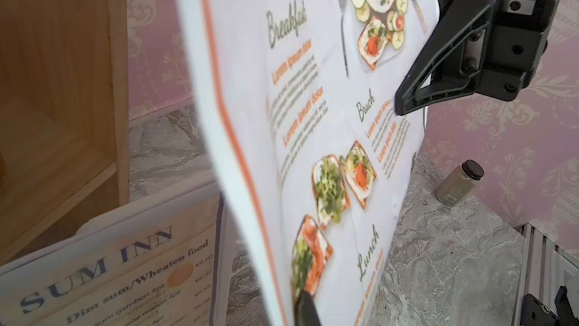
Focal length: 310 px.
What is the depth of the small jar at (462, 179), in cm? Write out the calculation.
Real span ≈ 11.4 cm
Edges: (441, 202), (478, 164)
Span in the image = sqrt((478 - 441)^2 + (202 - 164)^2) = 53 px
Depth = focal length * real span / span in the image = 310 * 11.4 / 53 = 66.7 cm
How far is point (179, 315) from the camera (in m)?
0.239
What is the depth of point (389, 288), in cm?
52.7
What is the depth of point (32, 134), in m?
0.264
